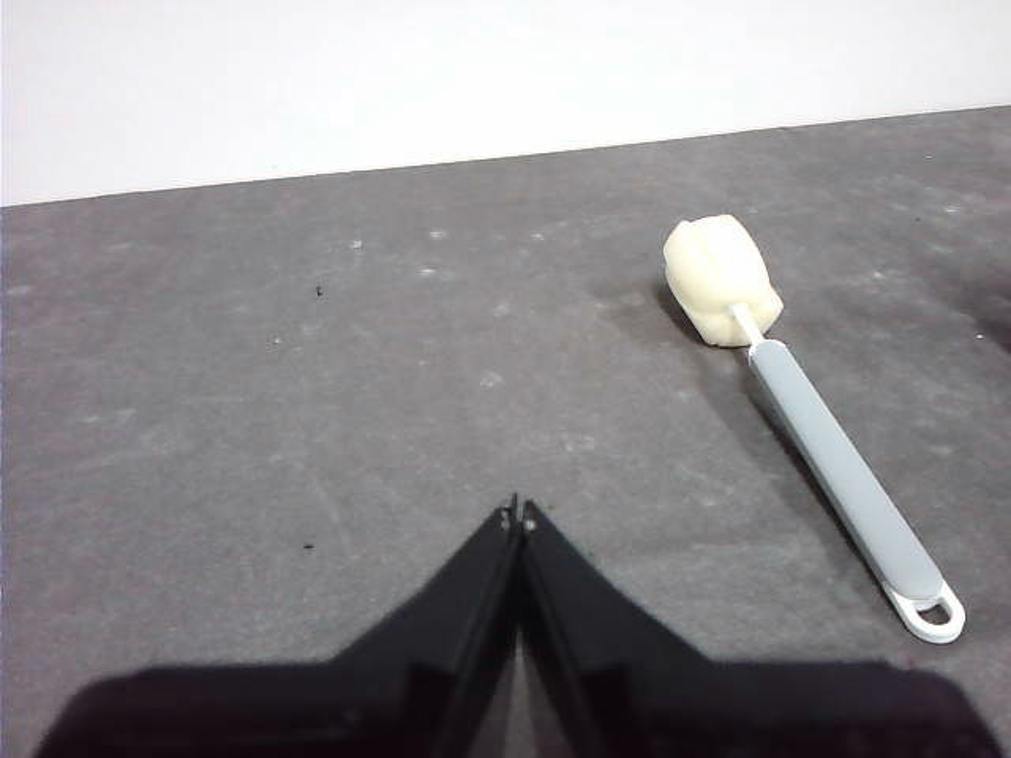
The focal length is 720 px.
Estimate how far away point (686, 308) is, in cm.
42.0
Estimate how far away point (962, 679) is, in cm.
23.2
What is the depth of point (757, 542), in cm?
28.6
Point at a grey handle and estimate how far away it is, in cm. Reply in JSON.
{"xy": [901, 561], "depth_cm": 25.8}
